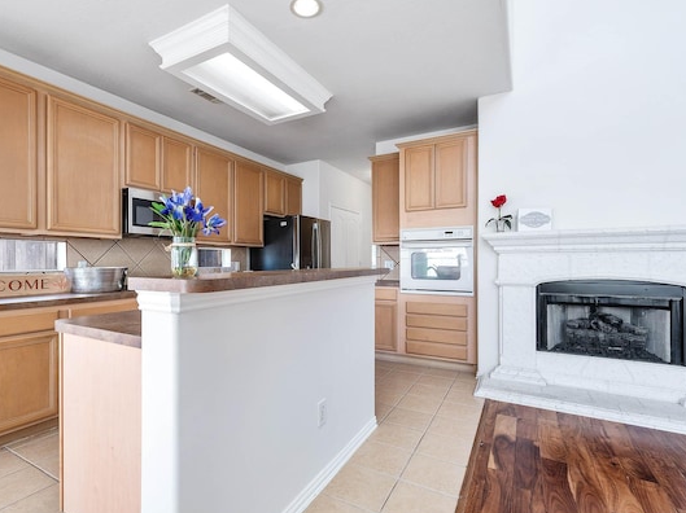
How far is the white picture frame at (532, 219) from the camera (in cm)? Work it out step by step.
Edges: (516, 220), (552, 218)
Actual span ≈ 30.9 cm
Span in the image = √((552 - 516)² + (220 - 218)²) = 36 px
Focal length ≈ 370 px
Distance = focal length × actual span / span in the image = 370 × 30.9 / 36 = 317.6 cm
